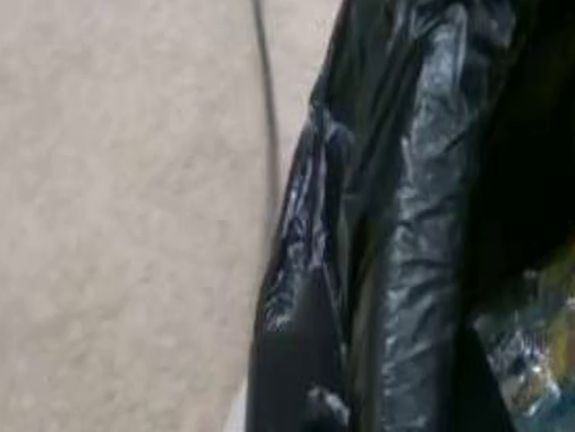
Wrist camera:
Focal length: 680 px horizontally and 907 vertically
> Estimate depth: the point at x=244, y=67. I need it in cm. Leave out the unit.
65.4
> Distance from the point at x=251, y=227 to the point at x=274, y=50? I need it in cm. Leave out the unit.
16.0
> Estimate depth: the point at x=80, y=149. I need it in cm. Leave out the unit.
62.2
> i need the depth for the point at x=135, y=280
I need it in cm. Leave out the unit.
54.6
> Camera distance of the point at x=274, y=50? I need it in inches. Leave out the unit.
26.0
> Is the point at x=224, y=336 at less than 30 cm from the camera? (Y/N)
N
